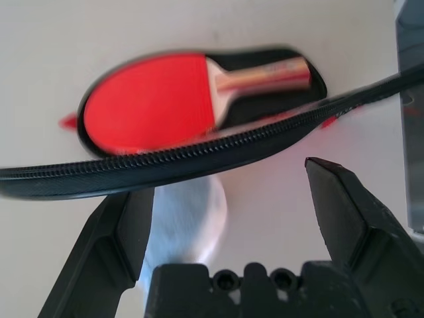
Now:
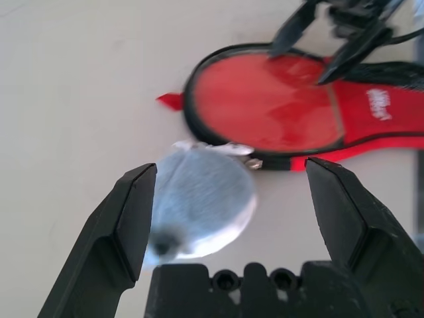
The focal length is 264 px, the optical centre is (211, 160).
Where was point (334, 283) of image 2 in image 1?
on the gripper
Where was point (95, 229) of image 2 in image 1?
on the gripper
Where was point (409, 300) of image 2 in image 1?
on the gripper
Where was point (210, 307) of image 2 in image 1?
on the gripper
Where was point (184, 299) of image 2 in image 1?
on the gripper
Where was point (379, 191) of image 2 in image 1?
[374, 179]
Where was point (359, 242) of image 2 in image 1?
on the gripper
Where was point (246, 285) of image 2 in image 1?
on the gripper
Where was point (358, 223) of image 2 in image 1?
on the gripper
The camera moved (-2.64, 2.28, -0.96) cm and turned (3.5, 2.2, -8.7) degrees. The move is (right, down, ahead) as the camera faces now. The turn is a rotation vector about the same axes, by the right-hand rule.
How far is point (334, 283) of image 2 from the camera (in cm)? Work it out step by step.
Match in image 1: it moves with the camera, so can't triangulate
Estimated depth ~ 6.2 cm
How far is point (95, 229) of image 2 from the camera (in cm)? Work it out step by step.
Match in image 1: it moves with the camera, so can't triangulate
Estimated depth ~ 8.0 cm
